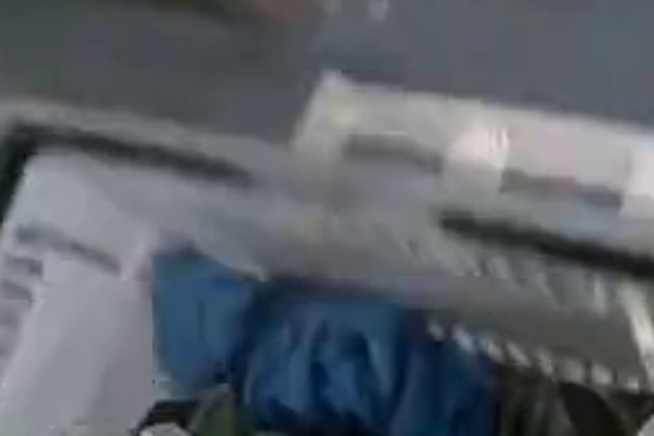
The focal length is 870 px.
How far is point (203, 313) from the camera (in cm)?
52.8
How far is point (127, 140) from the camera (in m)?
0.413
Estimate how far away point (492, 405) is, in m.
0.495
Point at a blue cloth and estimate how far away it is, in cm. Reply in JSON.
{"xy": [340, 371], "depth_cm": 46.4}
